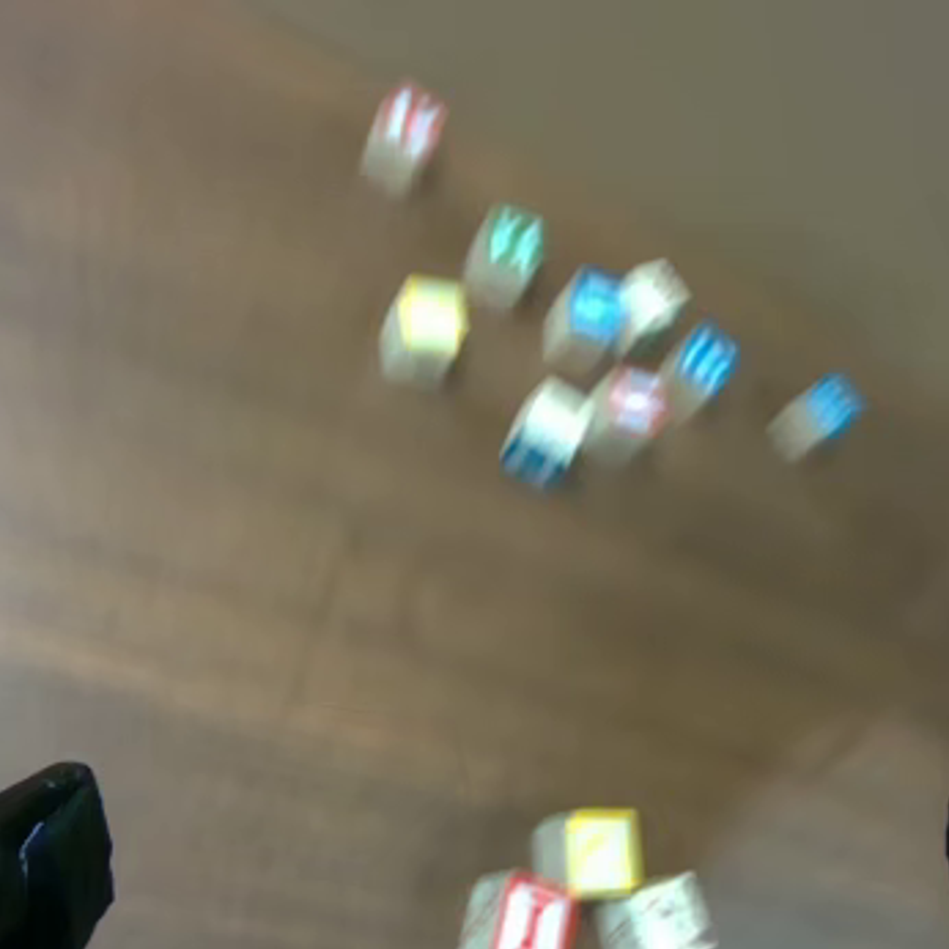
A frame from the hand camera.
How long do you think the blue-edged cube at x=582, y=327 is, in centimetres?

About 5.6cm

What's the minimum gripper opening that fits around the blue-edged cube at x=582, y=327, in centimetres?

About 3.9cm

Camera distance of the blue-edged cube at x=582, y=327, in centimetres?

About 48.5cm

